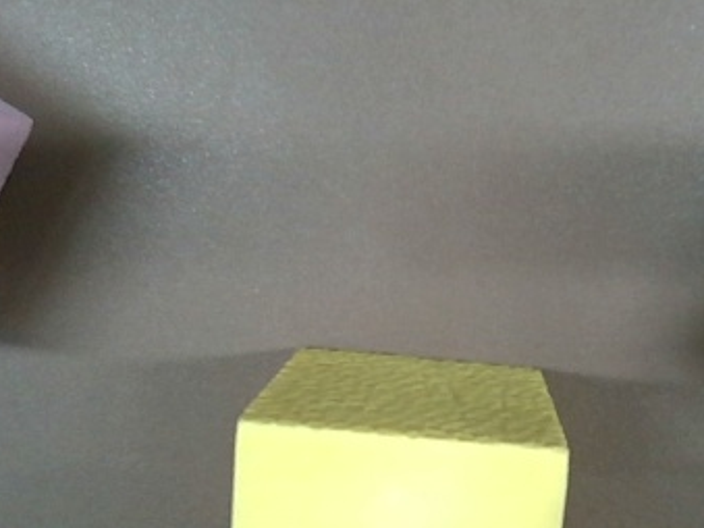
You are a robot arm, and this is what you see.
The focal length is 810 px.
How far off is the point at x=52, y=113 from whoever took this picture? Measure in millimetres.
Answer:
203 millimetres.
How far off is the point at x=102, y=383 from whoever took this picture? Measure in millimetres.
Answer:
211 millimetres.
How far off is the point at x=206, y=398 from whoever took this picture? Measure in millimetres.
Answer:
208 millimetres.
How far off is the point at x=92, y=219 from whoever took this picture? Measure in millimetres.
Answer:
205 millimetres.
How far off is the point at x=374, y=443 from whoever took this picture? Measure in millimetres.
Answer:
140 millimetres.
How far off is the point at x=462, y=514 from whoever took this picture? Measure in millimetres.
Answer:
139 millimetres.
